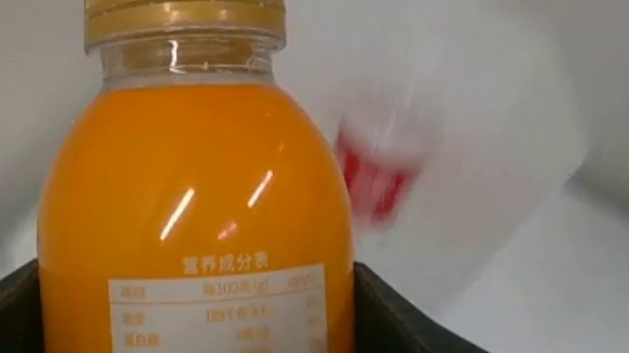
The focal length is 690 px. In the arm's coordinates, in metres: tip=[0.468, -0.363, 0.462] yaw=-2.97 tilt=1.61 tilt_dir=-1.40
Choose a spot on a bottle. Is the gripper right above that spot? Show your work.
Bottle: pixel (191, 278)
Going straight down, the gripper lands at: (197, 273)
Gap right in the picture ~ 0.001 m
Gap up in the picture ~ -0.025 m
Picture right, in the arm's axes = (cos(yaw), sin(yaw)) = (cos(-2.97), sin(-2.97)) = (-0.985, -0.171)
Picture up, in the arm's axes = (-sin(yaw), cos(yaw)) = (0.171, -0.985)
Move = gap right * picture right + gap up * picture up = 0.001 * (-0.985, -0.171) + (-0.025) * (0.171, -0.985) = (-0.005, 0.024) m
Goal = tip + move = (0.468, -0.363) + (-0.005, 0.024) = (0.463, -0.339) m
Length of the move = sqrt((-0.005)**2 + 0.024**2) = 0.025 m
Lined up (within 0.02 m)? 0.025 >= 0.02, so no
